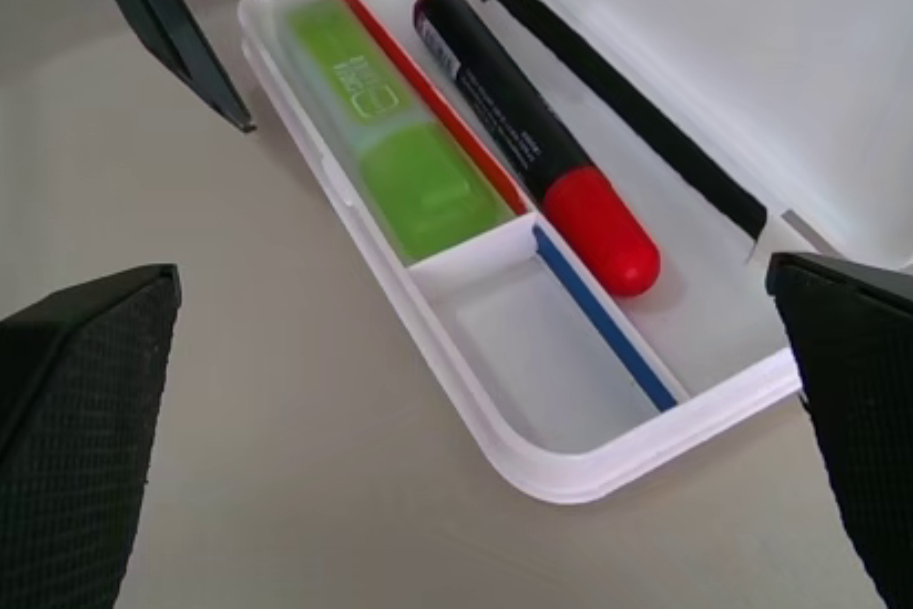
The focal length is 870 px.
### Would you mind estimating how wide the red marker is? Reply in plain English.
The estimated width of the red marker is 0.7 inches.

